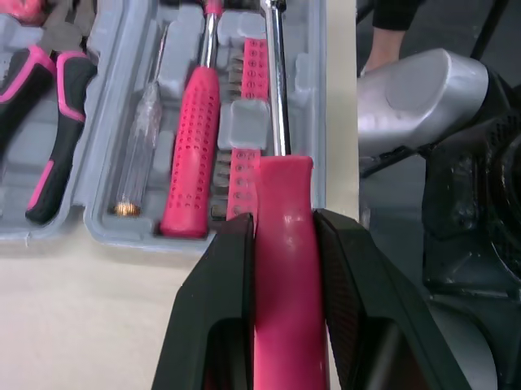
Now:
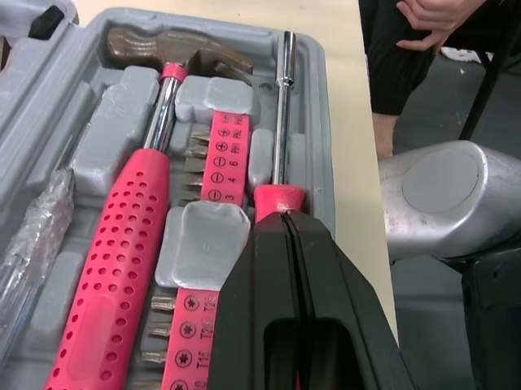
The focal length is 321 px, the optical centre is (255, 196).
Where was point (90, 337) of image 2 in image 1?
[189, 171]
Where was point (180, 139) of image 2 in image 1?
[223, 59]
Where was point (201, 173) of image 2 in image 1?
[240, 82]
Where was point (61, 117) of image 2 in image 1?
[143, 46]
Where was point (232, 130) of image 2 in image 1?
[258, 51]
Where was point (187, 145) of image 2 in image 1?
[228, 63]
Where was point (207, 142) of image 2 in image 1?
[242, 61]
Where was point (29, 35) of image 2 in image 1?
out of view
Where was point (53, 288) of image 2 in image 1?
[161, 150]
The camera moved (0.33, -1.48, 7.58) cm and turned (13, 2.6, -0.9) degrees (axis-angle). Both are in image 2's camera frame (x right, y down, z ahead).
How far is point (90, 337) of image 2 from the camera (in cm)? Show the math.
In image 1: (189, 171)
Lens distortion: small
Without the rotation = (189, 171) rotated by (-13, -2.6, 0.9) degrees = (173, 243)
Disparity in y = 243 − 337 = -94 px
Pixels from centre = 243 − 196 = 47 px
Depth = (focal length × move down − pixels from centre × move ahead) ÷ disparity = (321 × (-1.48) − 47 × 7.58) ÷ (-94) = (-475.08 − 356.26) ÷ (-94) = -831.34 ÷ (-94) = 8.8 cm
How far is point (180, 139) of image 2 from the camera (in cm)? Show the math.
In image 1: (223, 59)
Lens distortion: small
Without the rotation = (223, 59) rotated by (-13, -2.6, 0.9) degrees = (212, 138)
Disparity in x = 212 − 180 = 32 px
Pixels from centre = 212 − 255 = -43 px
Depth = (focal length × move right − pixels from centre × move ahead) ÷ disparity = (321 × 0.33 − (-43) × 7.58) ÷ 32 = (105.93 − (-325.94)) ÷ 32 = 431.87 ÷ 32 = 13.5 cm
